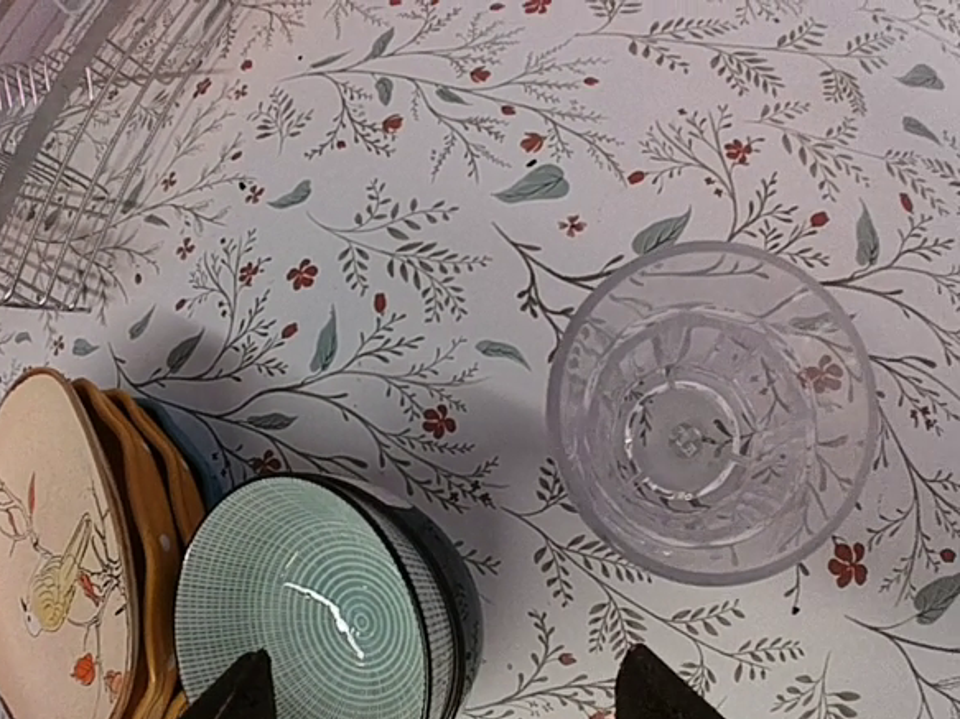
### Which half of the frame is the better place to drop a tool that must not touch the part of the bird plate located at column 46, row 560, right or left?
Right.

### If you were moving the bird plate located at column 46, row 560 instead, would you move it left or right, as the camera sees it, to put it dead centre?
Right.

